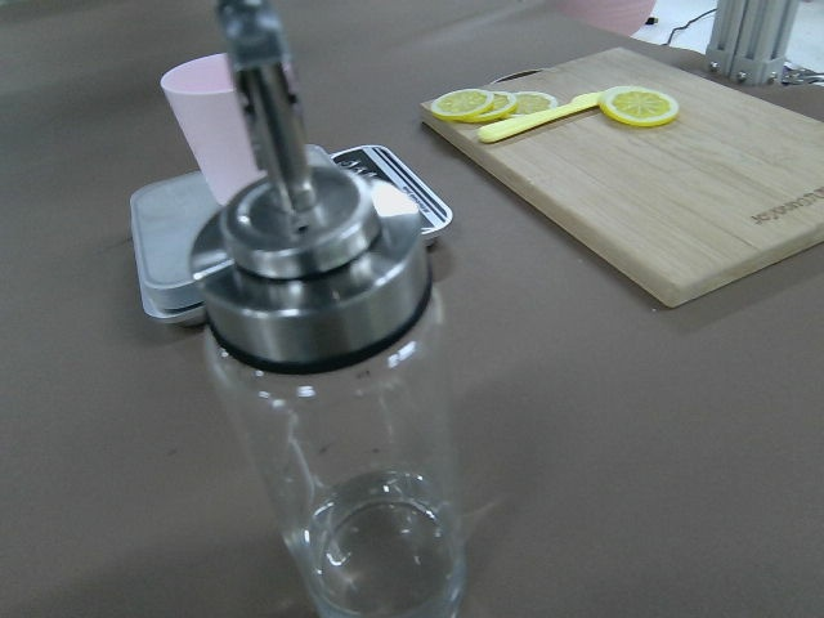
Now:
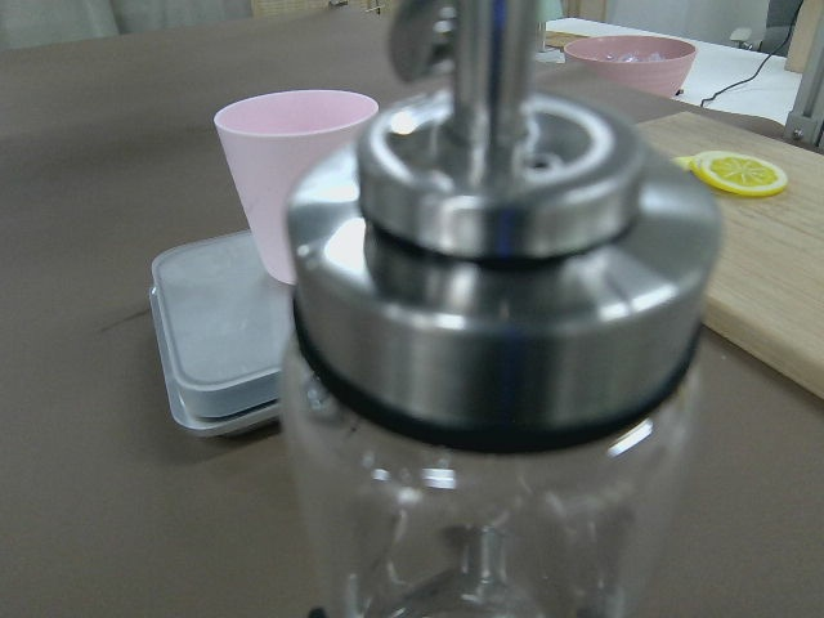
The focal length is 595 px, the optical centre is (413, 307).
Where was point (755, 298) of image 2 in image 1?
[611, 212]
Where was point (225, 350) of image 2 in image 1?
[182, 261]
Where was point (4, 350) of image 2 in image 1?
[22, 270]
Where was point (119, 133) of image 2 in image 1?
[112, 83]
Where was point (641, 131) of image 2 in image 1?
[569, 70]
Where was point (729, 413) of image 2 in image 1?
[567, 301]
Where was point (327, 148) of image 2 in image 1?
hidden
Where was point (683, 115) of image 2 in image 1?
[614, 51]
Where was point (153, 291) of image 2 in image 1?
[132, 219]
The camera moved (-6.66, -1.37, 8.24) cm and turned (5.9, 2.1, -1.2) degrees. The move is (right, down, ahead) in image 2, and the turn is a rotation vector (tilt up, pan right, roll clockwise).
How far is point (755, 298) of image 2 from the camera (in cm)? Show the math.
Same point in image 1: (611, 212)
Lens distortion: small
With the camera's turn undone = (611, 212) rotated by (-5.9, -2.1, 1.2) degrees = (586, 279)
Parallax in x = 586 - 755 = -169 px
Pixels from centre = 586 - 413 = 173 px
Depth = (focal length * move right - pixels from centre * move ahead) / parallax = (595 * (-6.66) - 173 * 8.24) / (-169) = (-3962.7 - 1425.52) / (-169) = -5388.22 / (-169) = 31.9 cm
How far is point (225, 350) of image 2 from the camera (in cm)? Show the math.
Same point in image 1: (182, 261)
Lens distortion: small
With the camera's turn undone = (182, 261) rotated by (-5.9, -2.1, 1.2) degrees = (158, 317)
Parallax in x = 158 - 225 = -67 px
Pixels from centre = 158 - 413 = -255 px
Depth = (focal length * move right - pixels from centre * move ahead) / parallax = (595 * (-6.66) - (-255) * 8.24) / (-67) = (-3962.7 - (-2101.2)) / (-67) = -1861.5 / (-67) = 27.8 cm
